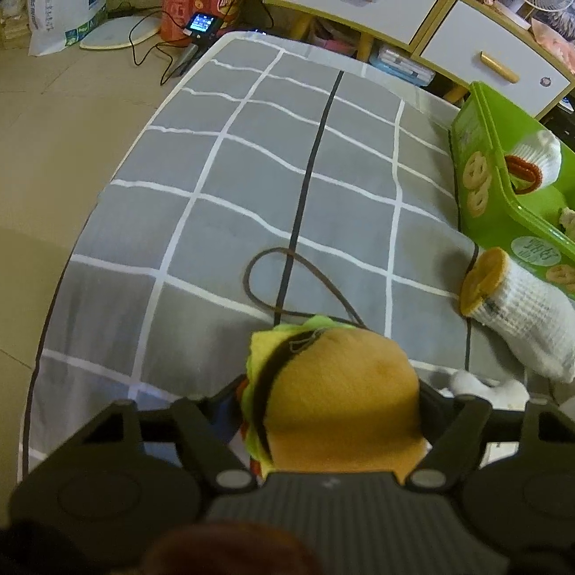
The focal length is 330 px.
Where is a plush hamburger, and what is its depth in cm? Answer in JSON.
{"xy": [336, 389], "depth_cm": 11.1}
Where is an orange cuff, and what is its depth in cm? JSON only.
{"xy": [480, 286], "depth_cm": 21.5}
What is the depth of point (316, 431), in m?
0.109
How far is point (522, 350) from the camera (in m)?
0.215
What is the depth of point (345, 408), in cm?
11.0
